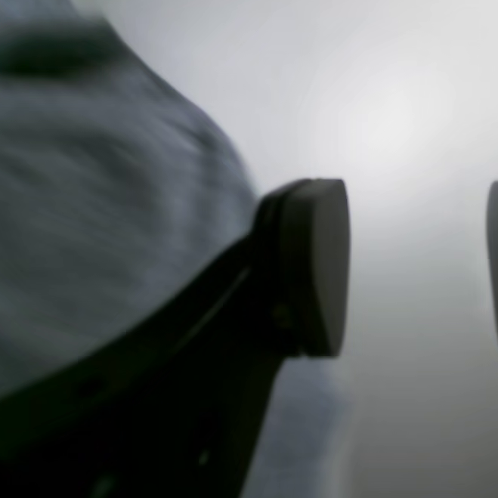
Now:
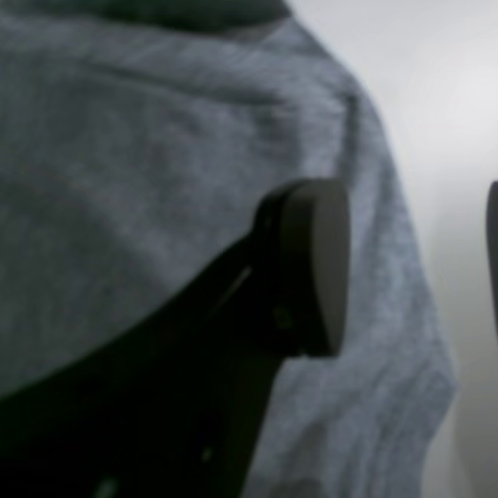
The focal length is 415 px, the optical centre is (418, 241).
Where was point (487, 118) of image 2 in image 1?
[351, 149]
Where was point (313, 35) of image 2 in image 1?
[165, 81]
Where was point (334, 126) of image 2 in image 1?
[189, 164]
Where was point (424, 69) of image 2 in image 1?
[283, 108]
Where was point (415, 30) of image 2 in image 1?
[272, 75]
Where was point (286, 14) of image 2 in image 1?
[134, 63]
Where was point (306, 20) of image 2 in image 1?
[150, 68]
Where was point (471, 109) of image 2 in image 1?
[333, 142]
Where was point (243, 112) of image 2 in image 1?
[89, 154]
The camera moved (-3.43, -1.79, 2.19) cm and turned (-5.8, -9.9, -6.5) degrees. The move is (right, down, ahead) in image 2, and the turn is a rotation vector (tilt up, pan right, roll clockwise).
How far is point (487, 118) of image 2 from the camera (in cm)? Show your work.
Match in image 1: (351, 149)
Lens distortion: small
Corrected for the turn = (351, 149) rotated by (5.8, 9.9, 6.5) degrees = (436, 102)
Shift in x = 436 - 487 = -51 px
Pixels from centre = 436 - 418 = 18 px
Depth = (focal length * move right - pixels from centre * move ahead) / shift = (415 * (-3.43) - 18 * 2.19) / (-51) = (-1423.45 - 39.42) / (-51) = -1462.87 / (-51) = 28.7 cm
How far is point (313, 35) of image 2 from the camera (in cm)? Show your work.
Match in image 1: (165, 81)
Lens distortion: small
Corrected for the turn = (165, 81) rotated by (5.8, 9.9, 6.5) degrees = (266, 23)
Shift in x = 266 - 313 = -47 px
Pixels from centre = 266 - 418 = -152 px
Depth = (focal length * move right - pixels from centre * move ahead) / shift = (415 * (-3.43) - (-152) * 2.19) / (-47) = (-1423.45 - (-332.88)) / (-47) = -1090.57 / (-47) = 23.2 cm
